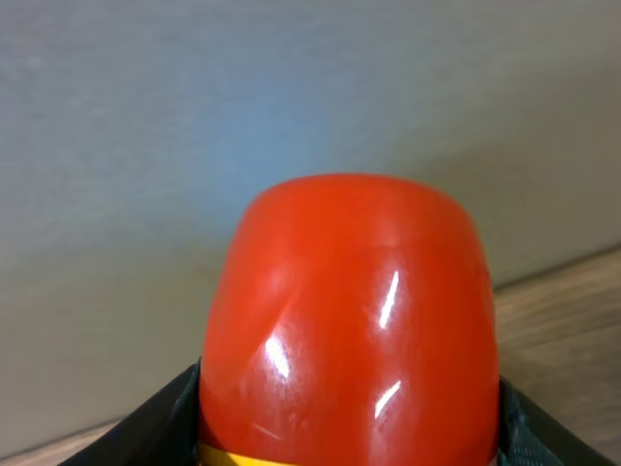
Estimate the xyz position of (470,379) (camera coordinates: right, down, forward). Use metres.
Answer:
(0.027, 0.025, 0.070)

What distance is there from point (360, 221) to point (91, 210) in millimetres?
117

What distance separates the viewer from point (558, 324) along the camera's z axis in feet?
0.741

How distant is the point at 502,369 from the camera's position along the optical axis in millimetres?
224

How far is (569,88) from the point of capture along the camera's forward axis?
0.141 meters

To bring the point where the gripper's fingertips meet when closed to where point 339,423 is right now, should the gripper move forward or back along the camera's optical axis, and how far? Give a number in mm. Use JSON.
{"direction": "back", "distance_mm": 29}

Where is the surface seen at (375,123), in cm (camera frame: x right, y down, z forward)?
(2.3, -3.8, 14.3)

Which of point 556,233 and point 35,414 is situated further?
point 35,414

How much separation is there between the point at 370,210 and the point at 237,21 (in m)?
0.070

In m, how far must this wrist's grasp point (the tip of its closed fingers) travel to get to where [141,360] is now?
0.179

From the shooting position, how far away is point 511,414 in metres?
0.069

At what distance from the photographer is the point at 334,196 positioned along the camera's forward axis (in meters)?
0.081

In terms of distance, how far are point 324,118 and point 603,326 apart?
0.641ft

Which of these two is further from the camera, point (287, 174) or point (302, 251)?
point (287, 174)

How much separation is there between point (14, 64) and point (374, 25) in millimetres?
97

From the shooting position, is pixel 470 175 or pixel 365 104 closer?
pixel 365 104

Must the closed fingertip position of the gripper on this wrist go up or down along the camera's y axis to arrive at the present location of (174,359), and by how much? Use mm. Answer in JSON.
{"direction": "down", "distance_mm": 37}

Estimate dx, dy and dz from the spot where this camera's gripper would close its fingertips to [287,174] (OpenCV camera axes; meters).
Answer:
(-0.015, -0.056, 0.061)

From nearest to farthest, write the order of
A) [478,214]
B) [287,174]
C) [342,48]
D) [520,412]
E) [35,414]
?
[520,412]
[342,48]
[287,174]
[478,214]
[35,414]

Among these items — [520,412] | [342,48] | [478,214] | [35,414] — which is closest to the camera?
[520,412]

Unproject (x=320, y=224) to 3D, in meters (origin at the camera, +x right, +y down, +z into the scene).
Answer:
(0.002, -0.002, 0.077)

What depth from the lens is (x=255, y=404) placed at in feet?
0.227

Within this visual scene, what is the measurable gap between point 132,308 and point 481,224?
0.168 meters

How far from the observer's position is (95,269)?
7.03 inches

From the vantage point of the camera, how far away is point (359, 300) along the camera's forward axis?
71 millimetres

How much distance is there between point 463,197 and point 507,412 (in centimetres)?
12.1

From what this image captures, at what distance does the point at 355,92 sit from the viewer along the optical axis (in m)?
0.133
